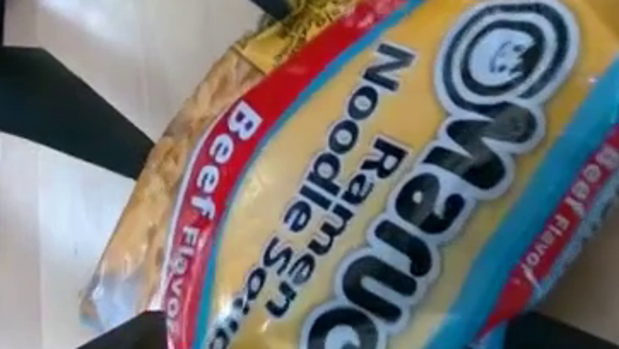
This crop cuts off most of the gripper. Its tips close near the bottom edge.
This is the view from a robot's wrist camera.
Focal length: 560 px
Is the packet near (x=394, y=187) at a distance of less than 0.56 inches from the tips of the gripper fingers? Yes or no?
no
